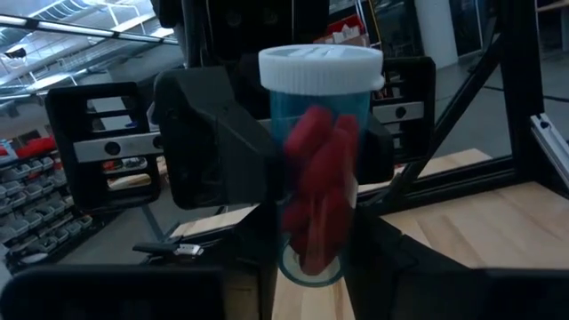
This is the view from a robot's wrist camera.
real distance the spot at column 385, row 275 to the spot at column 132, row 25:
5.7 metres
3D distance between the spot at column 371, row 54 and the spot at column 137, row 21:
5.7 metres
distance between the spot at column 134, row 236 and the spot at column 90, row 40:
3.4 metres
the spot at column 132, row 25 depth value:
4.7 metres
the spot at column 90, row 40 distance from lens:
4.5 metres
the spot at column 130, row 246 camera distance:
3.0 metres
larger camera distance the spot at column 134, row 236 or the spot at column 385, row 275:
The spot at column 134, row 236
